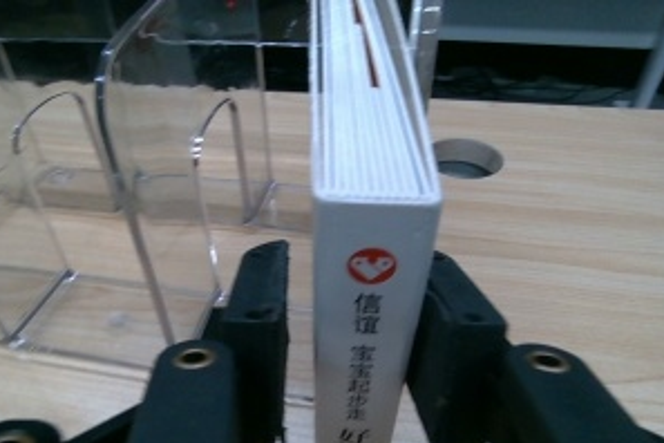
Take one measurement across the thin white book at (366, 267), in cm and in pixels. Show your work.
Actual size ≈ 1.5 cm
Endpoints: (315, 268), (427, 267)
Size in the image = √((427 - 315)² + (268 - 267)²) = 112 px
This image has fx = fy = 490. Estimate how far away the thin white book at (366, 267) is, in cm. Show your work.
Depth = focal length × actual size / size in the image = 490 × 1.5 / 112 = 6.6 cm
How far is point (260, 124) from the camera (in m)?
0.259
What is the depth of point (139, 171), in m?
0.145
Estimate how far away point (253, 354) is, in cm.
7.5
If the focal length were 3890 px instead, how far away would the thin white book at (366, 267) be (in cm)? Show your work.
Depth = focal length × actual size / size in the image = 3890 × 1.5 / 112 = 52.1 cm
